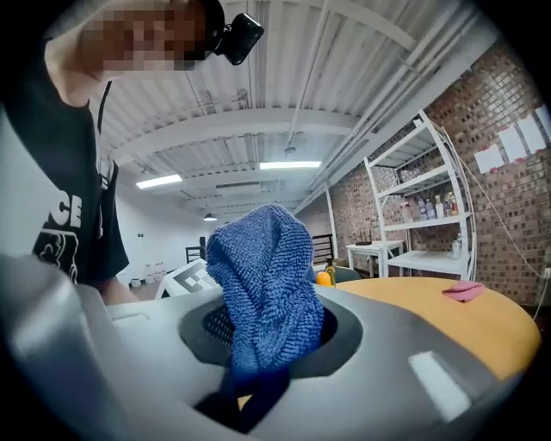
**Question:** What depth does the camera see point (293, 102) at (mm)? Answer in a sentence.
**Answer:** The depth of point (293, 102) is 1590 mm.

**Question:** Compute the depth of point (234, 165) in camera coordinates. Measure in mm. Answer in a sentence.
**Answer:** In camera coordinates, point (234, 165) has a depth of 3148 mm.

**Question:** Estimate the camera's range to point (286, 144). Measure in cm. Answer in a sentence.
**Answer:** From the viewpoint of this photo, point (286, 144) is 255.1 cm away.

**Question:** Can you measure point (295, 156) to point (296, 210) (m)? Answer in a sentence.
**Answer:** The 3D distance between point (295, 156) and point (296, 210) comes to 2.670 m.

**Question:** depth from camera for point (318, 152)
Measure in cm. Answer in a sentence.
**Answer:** The depth of point (318, 152) is 290.8 cm.

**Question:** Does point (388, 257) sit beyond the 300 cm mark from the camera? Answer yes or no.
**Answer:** no

